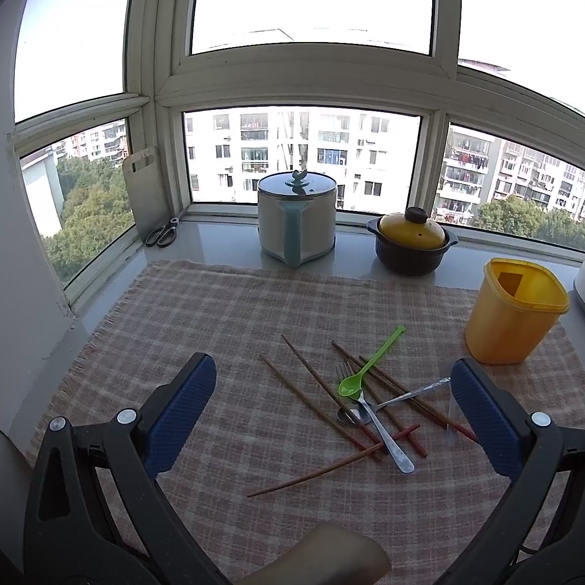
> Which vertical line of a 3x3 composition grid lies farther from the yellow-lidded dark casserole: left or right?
Left
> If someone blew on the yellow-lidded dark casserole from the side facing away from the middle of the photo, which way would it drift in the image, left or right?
Left
